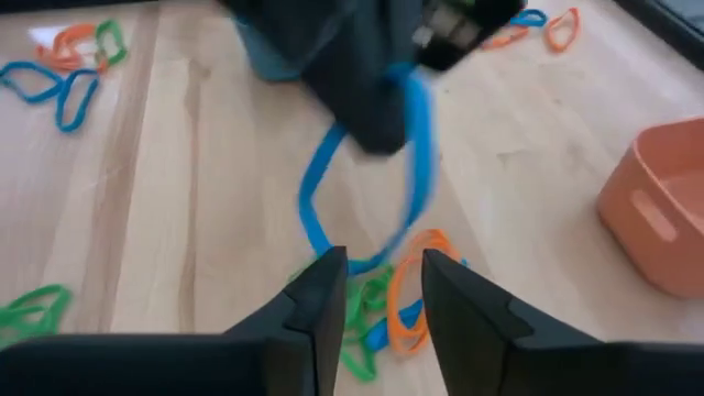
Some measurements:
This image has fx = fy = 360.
I need to move sideways to line up with the orange basket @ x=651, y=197, and the move is 16.2 cm right.
The forward distance from the fingertips along the gripper's axis to the orange basket is 9.6 cm.
